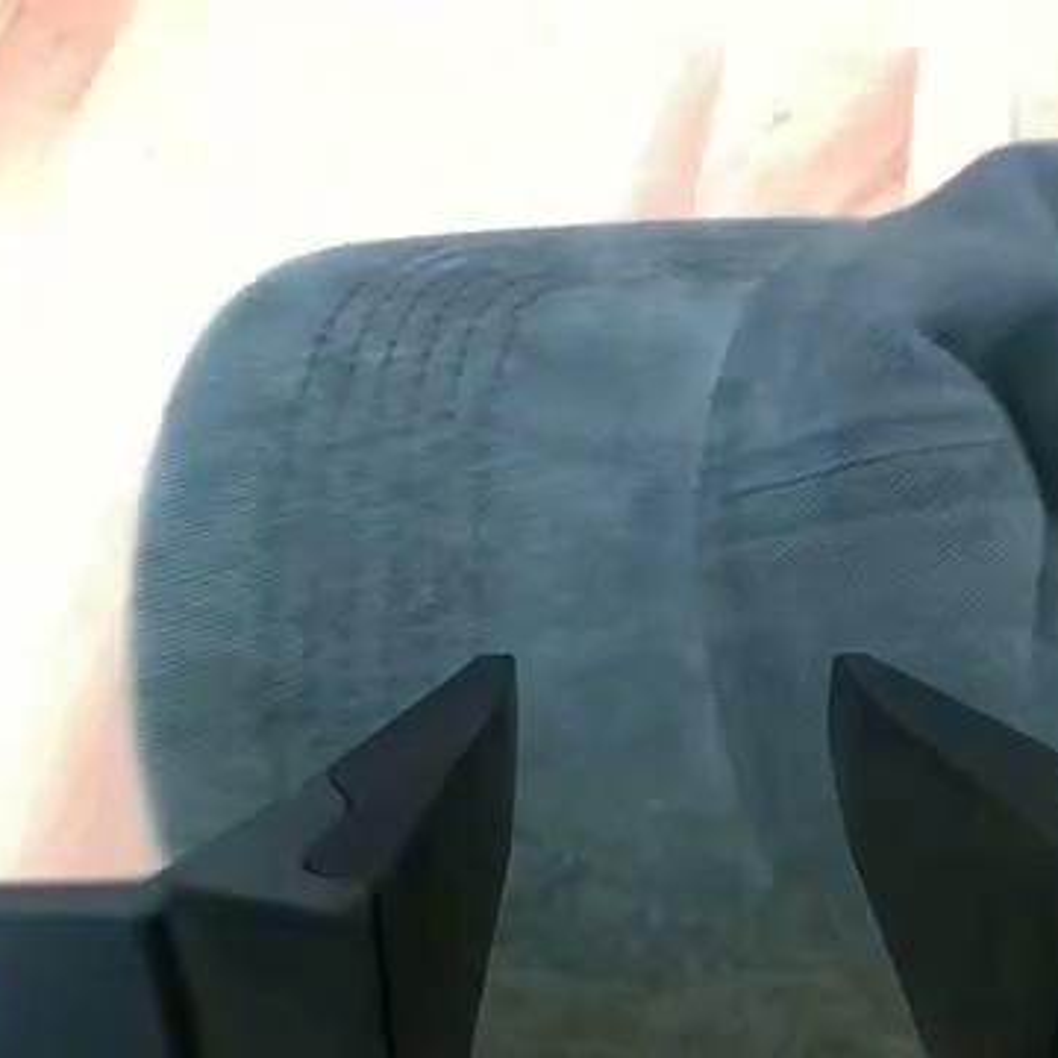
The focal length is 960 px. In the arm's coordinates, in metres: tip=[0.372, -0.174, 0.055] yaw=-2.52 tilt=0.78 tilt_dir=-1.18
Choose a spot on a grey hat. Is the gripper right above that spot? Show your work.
Grey hat: at (674, 456)
Where the gripper would land: (631, 742)
Offset right in the image ≈ 0.005 m
Offset up in the image ≈ 0.040 m
Image right, in the arm's axes = (cos(yaw), sin(yaw)) = (cos(-2.52), sin(-2.52)) = (-0.813, -0.582)
Image up, in the arm's axes = (-sin(yaw), cos(yaw)) = (0.582, -0.813)
Move = offset right × image right + offset up × image up = 0.005 × (-0.813, -0.582) + 0.040 × (0.582, -0.813) = (0.019, -0.035) m
Goal = tip + move = (0.372, -0.174) + (0.019, -0.035) = (0.391, -0.209) m
Length of the move = √(0.019² + (-0.035)²) = 0.040 m
Lined up (within 0.02 m)? 0.040 ≥ 0.02, so no
